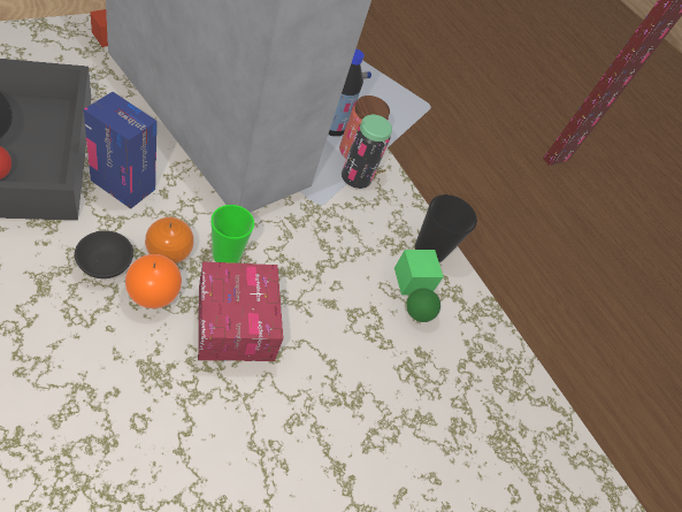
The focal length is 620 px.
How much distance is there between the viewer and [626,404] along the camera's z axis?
189.0 centimetres

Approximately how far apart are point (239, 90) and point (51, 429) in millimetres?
539

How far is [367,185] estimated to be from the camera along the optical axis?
1.195 meters

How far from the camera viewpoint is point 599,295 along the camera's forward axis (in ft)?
6.973

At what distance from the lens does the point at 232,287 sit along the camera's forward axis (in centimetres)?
91.0

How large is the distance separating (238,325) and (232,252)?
14.8cm

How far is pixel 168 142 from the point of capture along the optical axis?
1.144 metres

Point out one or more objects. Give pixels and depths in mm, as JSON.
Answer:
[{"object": "ball", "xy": [423, 305], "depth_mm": 1012}, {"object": "bowl", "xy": [104, 254], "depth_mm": 966}, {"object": "box", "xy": [121, 148], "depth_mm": 932}]

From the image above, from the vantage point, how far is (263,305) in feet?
2.971

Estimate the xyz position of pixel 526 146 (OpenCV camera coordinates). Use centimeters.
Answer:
(73.9, -43.9, 250.0)

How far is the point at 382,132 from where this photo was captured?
1.092 metres

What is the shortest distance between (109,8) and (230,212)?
508 millimetres

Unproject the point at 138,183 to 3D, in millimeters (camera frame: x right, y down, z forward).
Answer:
(-337, -121, 1006)

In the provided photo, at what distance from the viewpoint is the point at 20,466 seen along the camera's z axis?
765 millimetres
